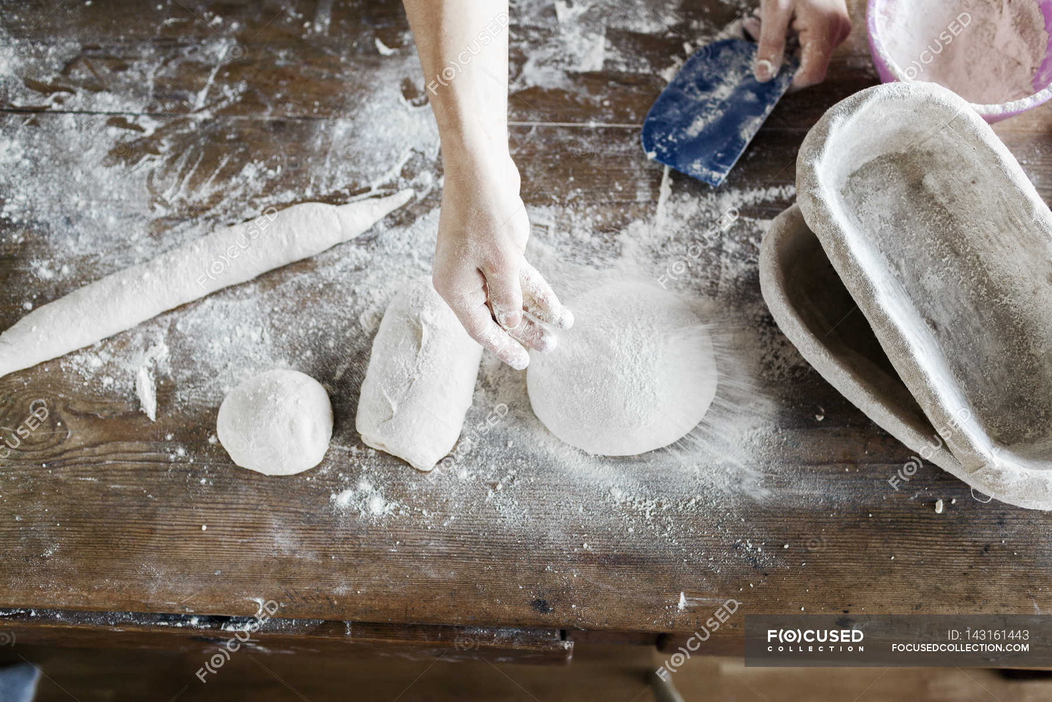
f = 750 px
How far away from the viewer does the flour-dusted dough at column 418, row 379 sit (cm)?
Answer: 55.2 centimetres.
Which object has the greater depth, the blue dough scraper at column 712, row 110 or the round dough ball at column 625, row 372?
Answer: The blue dough scraper.
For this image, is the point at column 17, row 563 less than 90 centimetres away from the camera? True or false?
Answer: True.
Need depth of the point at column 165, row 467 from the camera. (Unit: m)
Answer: 0.592 metres.
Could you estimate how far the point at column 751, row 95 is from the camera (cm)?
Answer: 62.6 centimetres.
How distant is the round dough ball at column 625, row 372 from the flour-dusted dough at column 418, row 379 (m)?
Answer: 0.152 metres.
